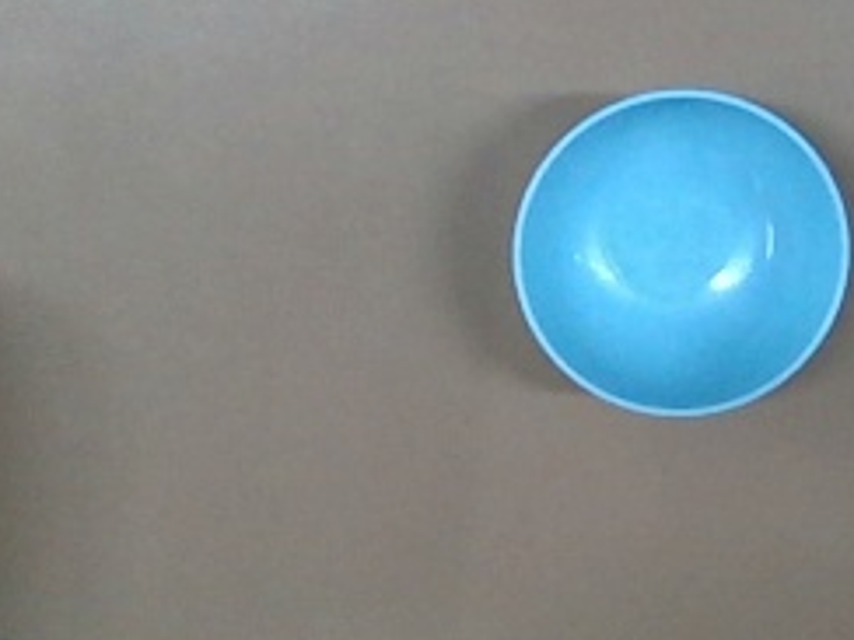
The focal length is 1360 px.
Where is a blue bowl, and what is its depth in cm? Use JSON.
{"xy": [684, 236], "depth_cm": 60.2}
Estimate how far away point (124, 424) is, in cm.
62.8
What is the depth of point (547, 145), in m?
0.60
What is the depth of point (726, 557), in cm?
62.8
